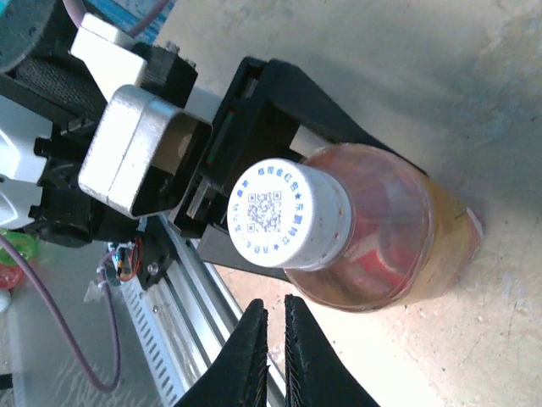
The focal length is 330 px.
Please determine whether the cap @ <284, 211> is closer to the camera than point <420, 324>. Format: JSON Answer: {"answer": true}
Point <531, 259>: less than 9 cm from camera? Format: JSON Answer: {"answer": false}
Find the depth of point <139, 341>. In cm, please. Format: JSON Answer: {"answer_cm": 41.8}
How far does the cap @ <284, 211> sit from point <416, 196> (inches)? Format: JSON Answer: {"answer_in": 2.1}
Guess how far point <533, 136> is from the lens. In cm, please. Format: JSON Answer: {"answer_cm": 21.2}
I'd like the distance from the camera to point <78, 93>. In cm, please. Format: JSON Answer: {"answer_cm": 17.3}
